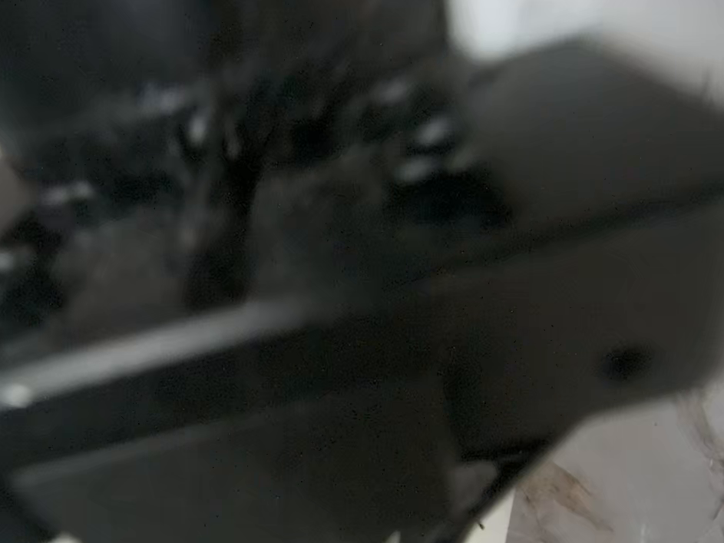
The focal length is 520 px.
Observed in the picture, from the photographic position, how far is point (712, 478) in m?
0.36

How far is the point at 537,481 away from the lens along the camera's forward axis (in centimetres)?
33.0

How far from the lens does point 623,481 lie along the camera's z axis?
1.126 feet

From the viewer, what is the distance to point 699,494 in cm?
35.2

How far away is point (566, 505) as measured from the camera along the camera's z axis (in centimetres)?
32.9
